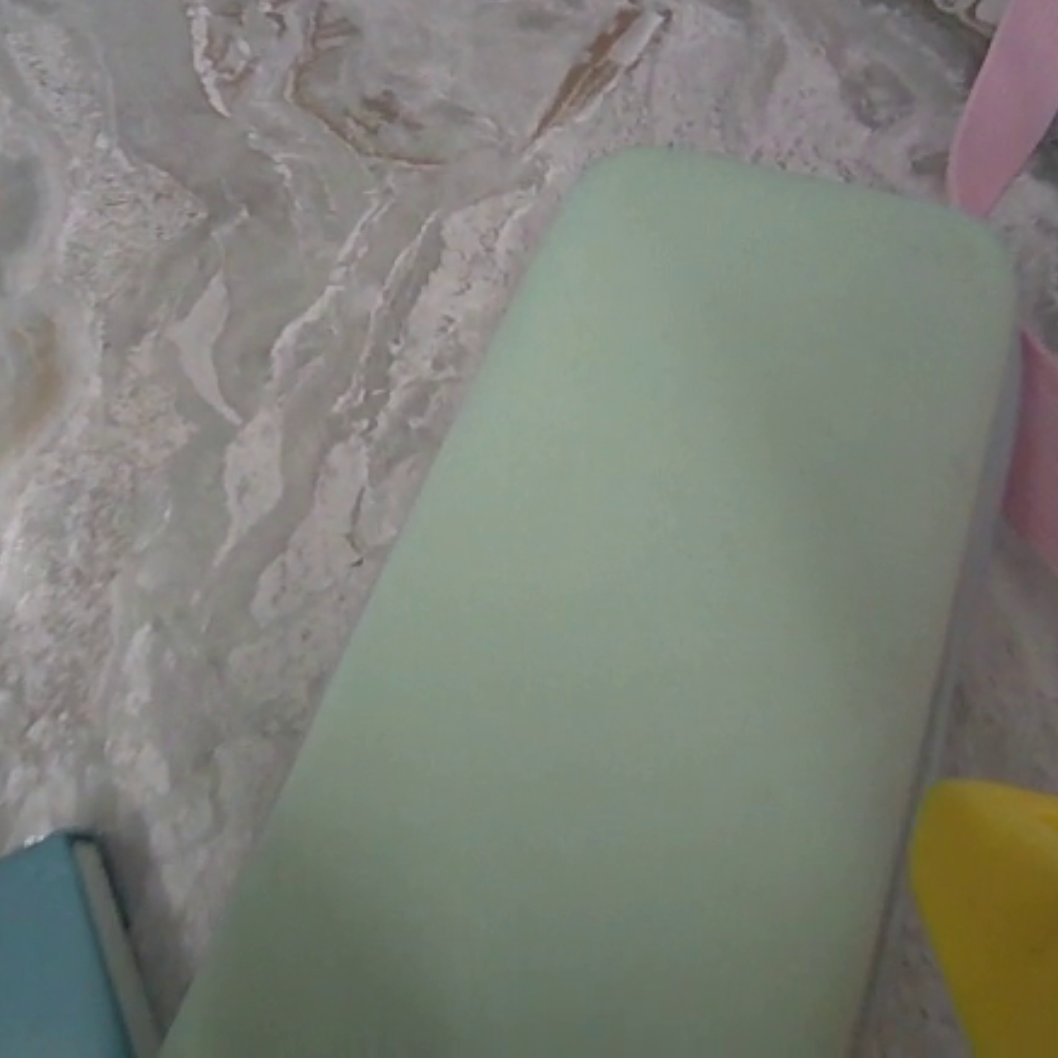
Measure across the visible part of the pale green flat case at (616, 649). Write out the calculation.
Real size: about 6.8 cm
Edges: (381, 582), (930, 740)
Apparent size = sqrt((930 - 381)^2 + (740 - 582)^2) = 571 px
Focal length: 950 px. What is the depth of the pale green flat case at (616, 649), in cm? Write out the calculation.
Distance from the camera = focal length * real size / apparent size = 950 * 6.8 / 571 = 11.3 cm
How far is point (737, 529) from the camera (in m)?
0.118
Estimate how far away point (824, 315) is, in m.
0.130
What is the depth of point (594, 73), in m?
0.223
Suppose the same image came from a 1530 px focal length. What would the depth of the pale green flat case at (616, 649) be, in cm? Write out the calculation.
Distance from the camera = focal length * real size / apparent size = 1530 * 6.8 / 571 = 18.2 cm
